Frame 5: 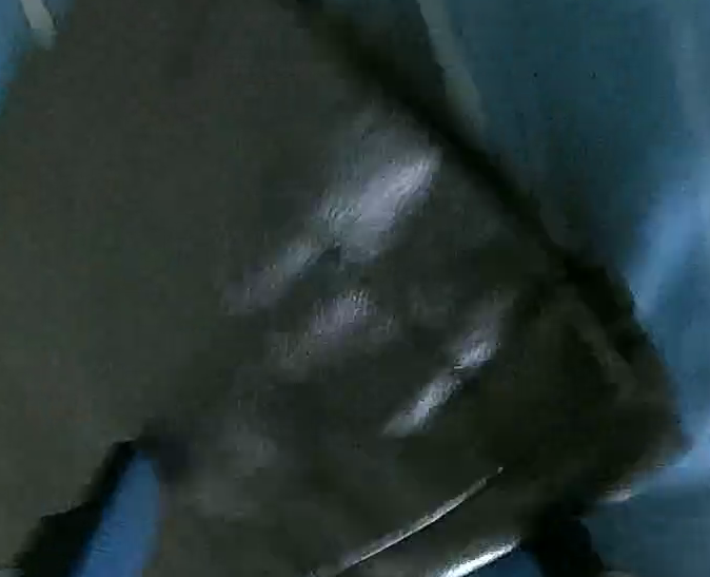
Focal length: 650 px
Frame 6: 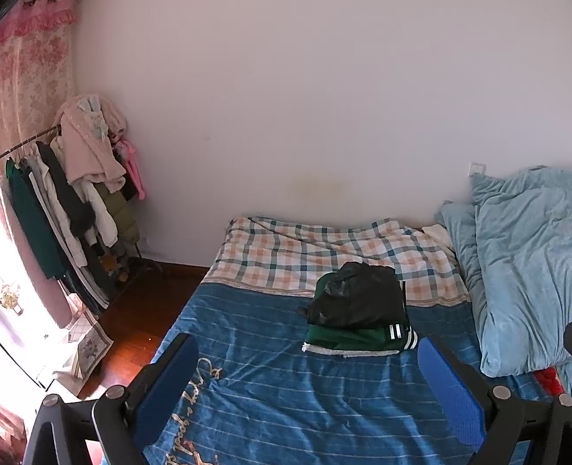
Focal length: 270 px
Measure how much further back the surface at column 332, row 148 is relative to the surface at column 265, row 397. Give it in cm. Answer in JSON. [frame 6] {"answer_cm": 60.6}
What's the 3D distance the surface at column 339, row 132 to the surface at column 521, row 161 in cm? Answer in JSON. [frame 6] {"answer_cm": 102.9}
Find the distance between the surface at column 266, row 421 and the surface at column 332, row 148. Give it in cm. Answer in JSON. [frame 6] {"answer_cm": 118.4}
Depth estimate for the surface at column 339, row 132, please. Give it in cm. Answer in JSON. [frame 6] {"answer_cm": 122.1}
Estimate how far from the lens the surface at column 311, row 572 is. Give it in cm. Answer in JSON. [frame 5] {"answer_cm": 10.9}
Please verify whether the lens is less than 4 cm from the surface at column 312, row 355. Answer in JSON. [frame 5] {"answer": false}
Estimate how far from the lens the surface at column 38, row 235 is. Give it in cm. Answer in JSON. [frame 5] {"answer_cm": 11.7}
